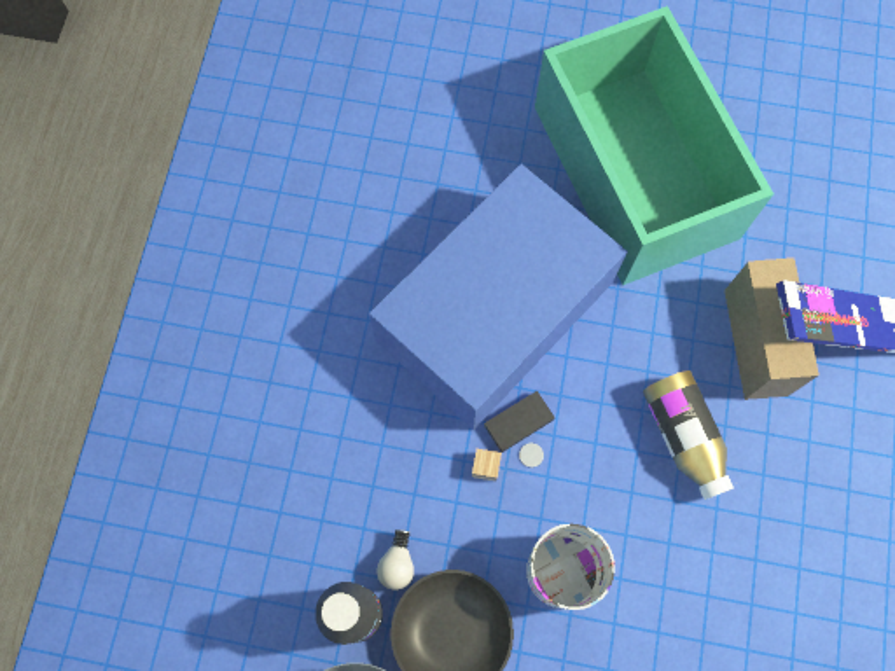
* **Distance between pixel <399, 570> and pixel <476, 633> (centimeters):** 9.7 cm
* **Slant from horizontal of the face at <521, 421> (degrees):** 0 degrees
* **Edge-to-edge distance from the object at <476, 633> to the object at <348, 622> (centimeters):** 1.1 cm
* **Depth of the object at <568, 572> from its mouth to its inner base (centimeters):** 7.9 cm
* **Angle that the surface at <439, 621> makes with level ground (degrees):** 0 degrees
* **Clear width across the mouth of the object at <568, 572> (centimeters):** 7.0 cm
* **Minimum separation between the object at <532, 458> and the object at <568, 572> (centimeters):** 7.0 cm
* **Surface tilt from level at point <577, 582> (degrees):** 0 degrees
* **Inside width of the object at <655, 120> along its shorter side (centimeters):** 12.3 cm
